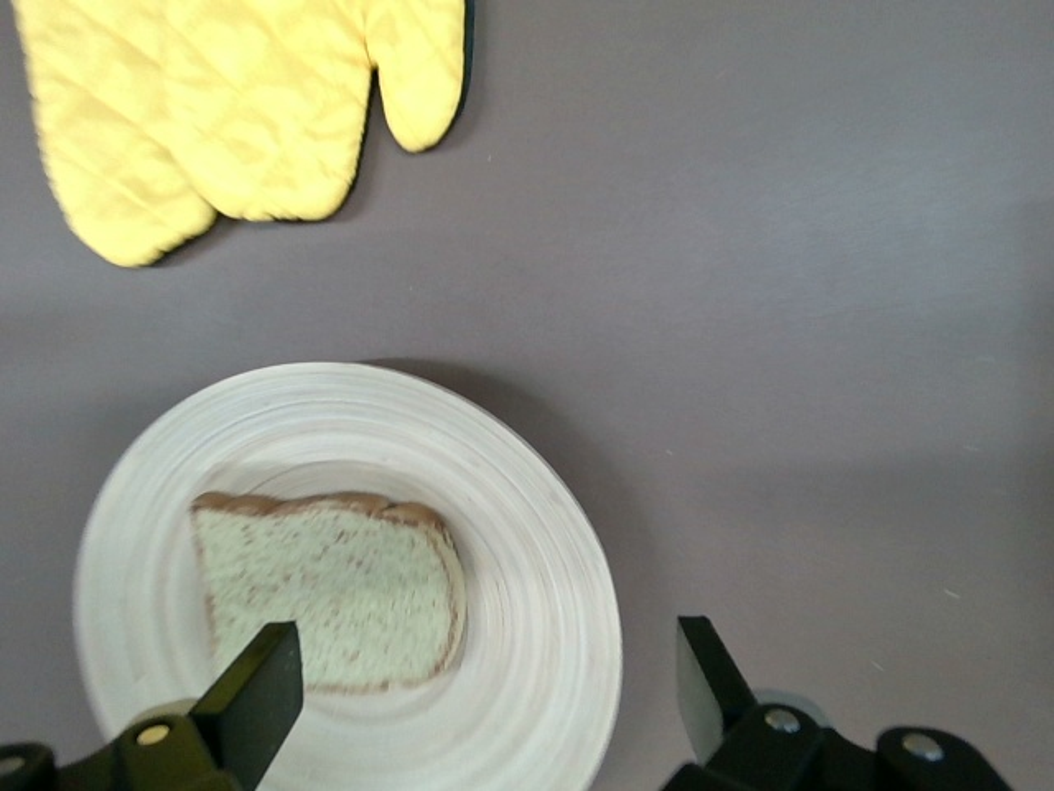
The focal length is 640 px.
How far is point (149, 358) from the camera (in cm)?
37.1
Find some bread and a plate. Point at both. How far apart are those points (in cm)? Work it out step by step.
Bread: at (321, 587), depth ~ 34.4 cm
Plate: at (534, 546), depth ~ 32.9 cm
Offset in the image plane ~ 11.8 cm
Depth offset = 34.4 - 32.9 = 1.5 cm
Total distance = sqrt(offset in the image plane**2 + depth offset**2) = sqrt(11.8**2 + 1.5**2) = 11.9 cm
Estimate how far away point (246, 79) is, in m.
0.32
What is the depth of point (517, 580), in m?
0.34
